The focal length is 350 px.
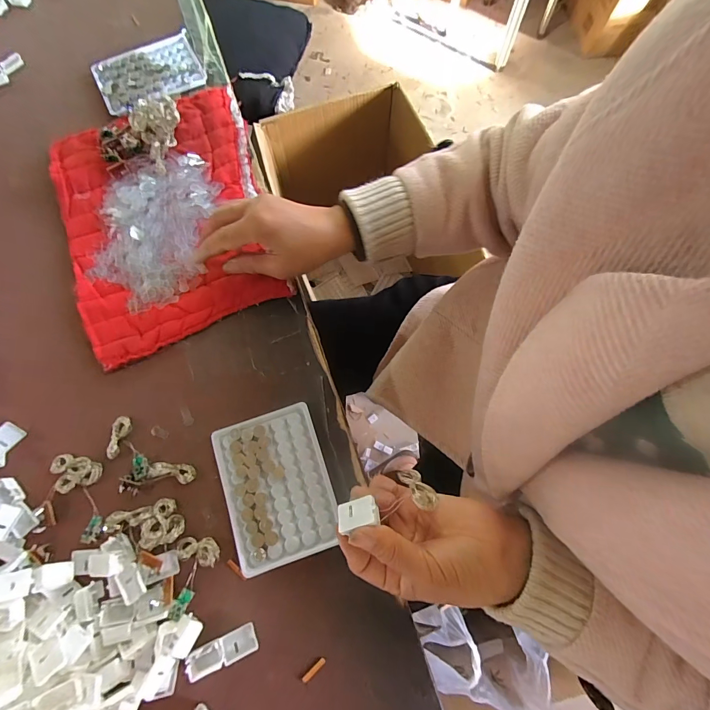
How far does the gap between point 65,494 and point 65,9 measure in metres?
0.679

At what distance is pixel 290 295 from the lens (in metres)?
0.377

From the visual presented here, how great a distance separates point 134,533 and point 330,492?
0.178 m

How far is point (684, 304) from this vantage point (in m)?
0.142

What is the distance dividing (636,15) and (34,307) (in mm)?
2043

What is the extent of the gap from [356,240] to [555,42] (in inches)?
69.29

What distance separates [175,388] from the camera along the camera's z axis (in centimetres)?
35.5

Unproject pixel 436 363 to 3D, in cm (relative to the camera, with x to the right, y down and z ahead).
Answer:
(9.5, 1.0, 41.0)

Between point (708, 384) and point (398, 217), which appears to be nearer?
point (708, 384)

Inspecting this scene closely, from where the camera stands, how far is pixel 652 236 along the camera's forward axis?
0.178 m

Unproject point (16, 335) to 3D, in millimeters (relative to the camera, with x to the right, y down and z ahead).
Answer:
(-362, -21, 376)

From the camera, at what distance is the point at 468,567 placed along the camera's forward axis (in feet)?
0.749

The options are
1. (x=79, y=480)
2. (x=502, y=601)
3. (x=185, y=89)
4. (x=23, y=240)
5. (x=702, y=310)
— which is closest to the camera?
(x=702, y=310)

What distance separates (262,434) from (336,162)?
762 millimetres

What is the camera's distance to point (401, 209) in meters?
0.331

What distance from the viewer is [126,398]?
0.352 metres

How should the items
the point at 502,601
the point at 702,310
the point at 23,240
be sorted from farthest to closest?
the point at 23,240 → the point at 502,601 → the point at 702,310

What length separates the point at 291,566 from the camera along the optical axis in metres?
0.305

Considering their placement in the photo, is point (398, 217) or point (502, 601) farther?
point (398, 217)

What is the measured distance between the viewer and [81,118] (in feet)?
1.483

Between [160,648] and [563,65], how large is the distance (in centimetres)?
193.9

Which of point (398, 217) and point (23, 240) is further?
point (23, 240)

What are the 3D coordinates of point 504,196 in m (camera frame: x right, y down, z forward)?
(0.134, -0.142, 0.318)
